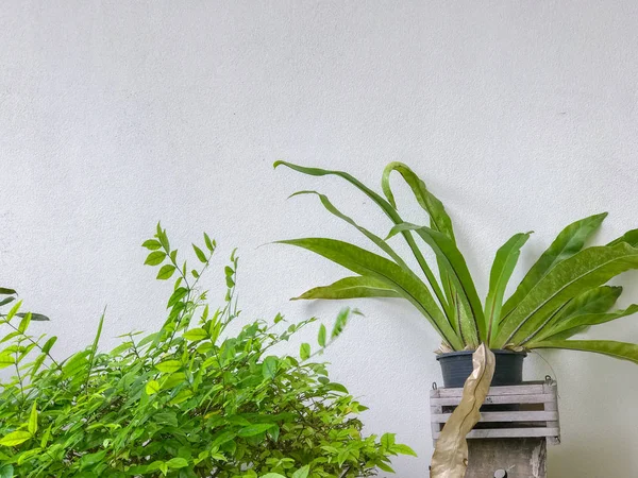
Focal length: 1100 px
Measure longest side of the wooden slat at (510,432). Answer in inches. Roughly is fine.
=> 9 in
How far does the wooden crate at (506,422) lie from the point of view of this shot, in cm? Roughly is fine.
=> 214 cm
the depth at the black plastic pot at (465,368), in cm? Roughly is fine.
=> 216 cm
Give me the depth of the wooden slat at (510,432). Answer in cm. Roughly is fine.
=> 211 cm
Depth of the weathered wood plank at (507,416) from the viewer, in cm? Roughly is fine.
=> 211 cm
